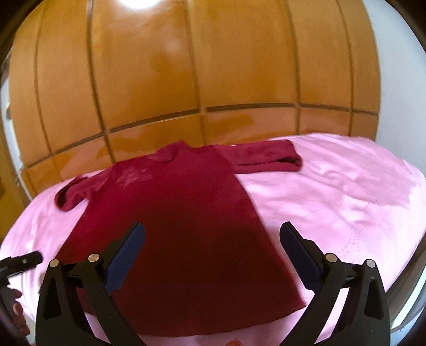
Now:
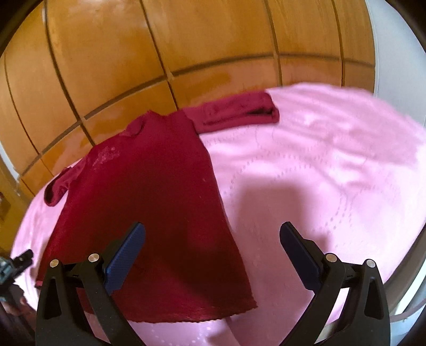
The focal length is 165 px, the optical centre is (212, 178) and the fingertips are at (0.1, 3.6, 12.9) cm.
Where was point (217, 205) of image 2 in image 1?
[257, 237]
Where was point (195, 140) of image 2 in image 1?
[232, 178]
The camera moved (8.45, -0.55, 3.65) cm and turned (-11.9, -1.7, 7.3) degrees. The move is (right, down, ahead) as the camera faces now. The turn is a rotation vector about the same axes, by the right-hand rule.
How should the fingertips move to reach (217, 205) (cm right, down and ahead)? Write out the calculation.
Match in image 1: (257, 237)
Lens distortion: too large to triangulate
Depth ≈ 19.1 cm
Right of the camera = (x - centre x) * depth / focal length = (217 - 212) * 19.1 / 165 = 0.6 cm
Down from the camera = (y - centre y) * depth / focal length = (205 - 178) * 19.1 / 165 = 3.1 cm
Offset = (right, down, depth) - fingertips = (0.6, 3.1, 19.1) - (0.1, 3.6, 12.9) = (0.5, -0.5, 6.2) cm
Between the fingers? no
